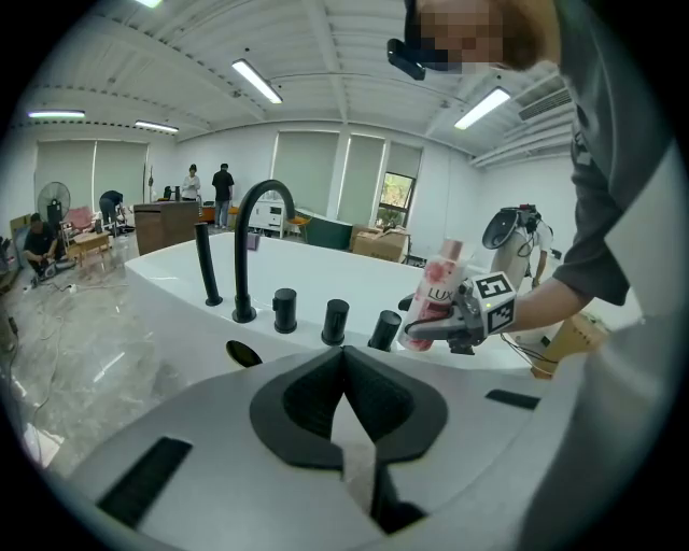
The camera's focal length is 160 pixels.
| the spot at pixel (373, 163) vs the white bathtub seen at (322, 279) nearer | The white bathtub seen at (322, 279) |
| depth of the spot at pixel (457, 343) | 24 cm |
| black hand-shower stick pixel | (205, 265) |
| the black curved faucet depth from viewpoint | 27 cm |
